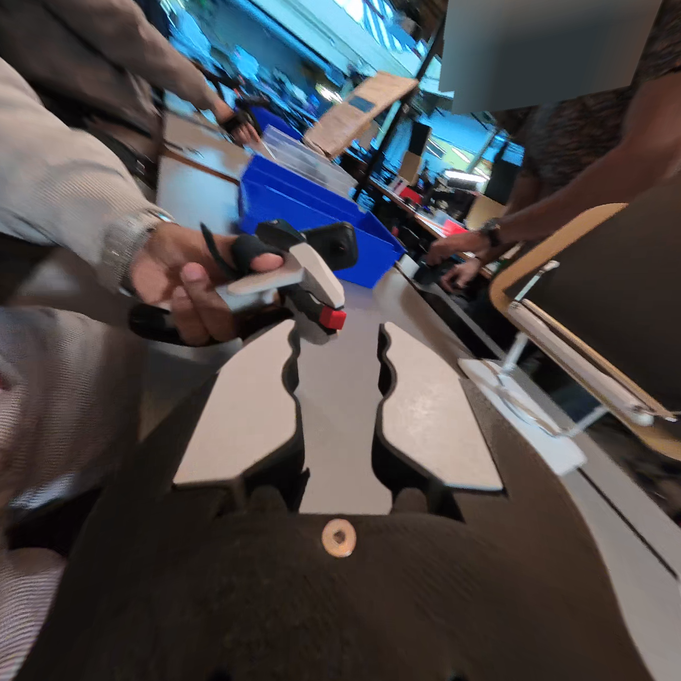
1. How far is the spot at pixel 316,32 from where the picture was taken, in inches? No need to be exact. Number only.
188
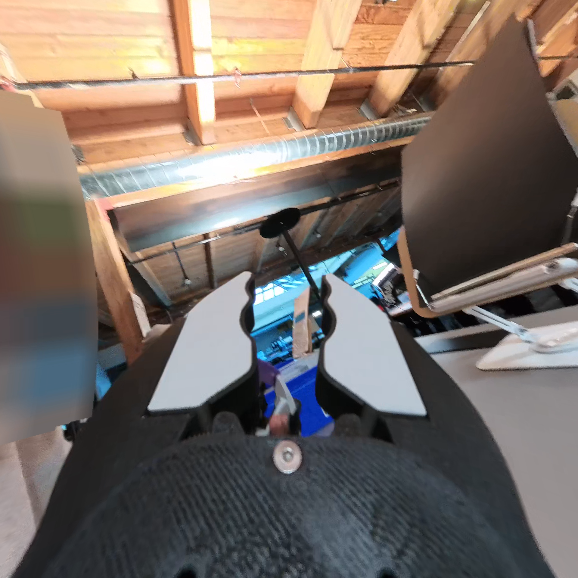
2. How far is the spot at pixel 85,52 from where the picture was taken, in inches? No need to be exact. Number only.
70
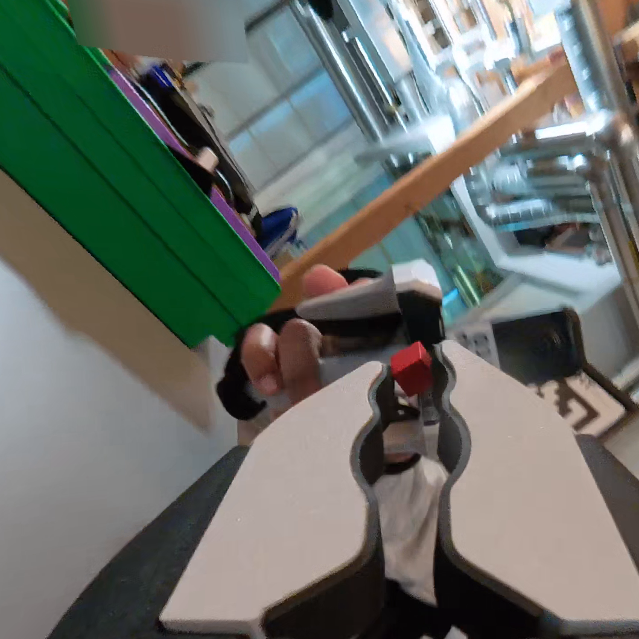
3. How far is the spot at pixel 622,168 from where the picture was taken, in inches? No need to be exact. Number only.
93
